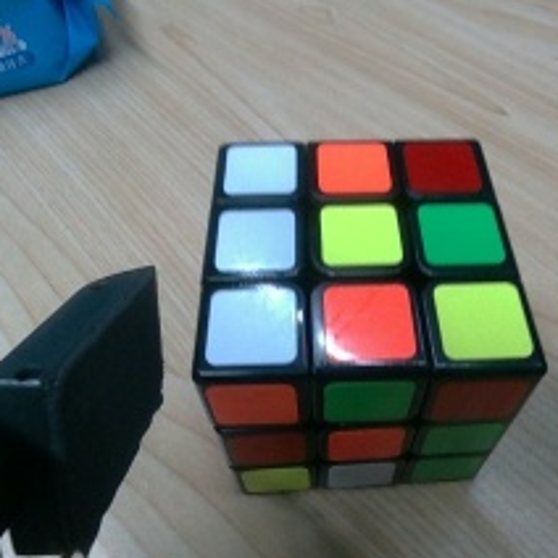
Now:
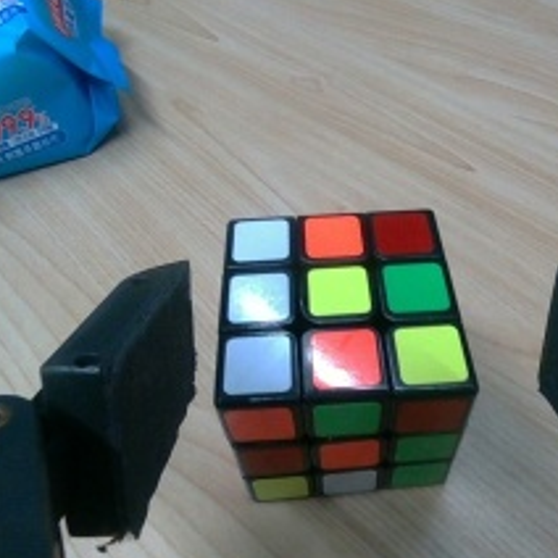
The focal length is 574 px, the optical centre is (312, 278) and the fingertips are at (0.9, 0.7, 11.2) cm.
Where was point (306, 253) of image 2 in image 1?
[319, 188]
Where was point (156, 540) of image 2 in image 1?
[121, 538]
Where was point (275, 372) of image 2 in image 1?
[275, 337]
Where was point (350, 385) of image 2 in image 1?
[375, 357]
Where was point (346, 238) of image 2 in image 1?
[369, 170]
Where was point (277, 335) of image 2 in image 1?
[279, 289]
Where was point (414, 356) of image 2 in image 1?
[460, 322]
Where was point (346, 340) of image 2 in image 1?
[369, 298]
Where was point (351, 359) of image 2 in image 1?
[376, 323]
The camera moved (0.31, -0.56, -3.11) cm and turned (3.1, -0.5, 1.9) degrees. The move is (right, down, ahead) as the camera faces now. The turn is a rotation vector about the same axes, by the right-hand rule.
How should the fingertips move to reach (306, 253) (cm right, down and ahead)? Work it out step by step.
Match in image 1: (319, 188)
Lens distortion: small
Without the rotation = (319, 188) rotated by (-3.1, 0.5, -1.9) degrees = (321, 219)
Parallax in y = 219 − 253 = -34 px
Pixels from centre = 219 − 278 = -59 px
Depth = (focal length × move down − pixels from centre × move ahead) ÷ parallax = (574 × (-0.56) − (-59) × (-3.11)) ÷ (-34) = (-321.44 − 183.49) ÷ (-34) = -504.93 ÷ (-34) = 14.9 cm
Right of the camera = (x − centre x) × depth ÷ focal length = (306 − 312) × 14.9 ÷ 574 = -0.2 cm
Down from the camera = (y − centre y) × depth ÷ focal length = (253 − 278) × 14.9 ÷ 574 = -0.6 cm
From the fingertips = (right, down, depth) − fingertips = (-0.2, -0.6, 14.9) − (0.9, 0.7, 11.2) = (-1.1, -1.3, 3.7) cm
Between the fingers? no
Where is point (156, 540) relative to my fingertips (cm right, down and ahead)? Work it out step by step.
Match in image 1: (121, 538)
Lens distortion: small
Without the rotation = (121, 538) rotated by (-3.1, 0.5, -1.9) degrees = (131, 582)
Parallax in y = 582 − 540 = 42 px
Pixels from centre = 582 − 278 = 304 px
Depth = (focal length × move down − pixels from centre × move ahead) ÷ parallax = (574 × (-0.56) − 304 × (-3.11)) ÷ 42 = (-321.44 − (-945.44)) ÷ 42 = 624 ÷ 42 = 14.9 cm
Right of the camera = (x − centre x) × depth ÷ focal length = (156 − 312) × 14.9 ÷ 574 = -4.0 cm
Down from the camera = (y − centre y) × depth ÷ focal length = (540 − 278) × 14.9 ÷ 574 = 6.8 cm
From the fingertips = (right, down, depth) − fingertips = (-4.0, 6.8, 14.9) − (0.9, 0.7, 11.2) = (-4.9, 6.1, 3.7) cm
Between the fingers? no
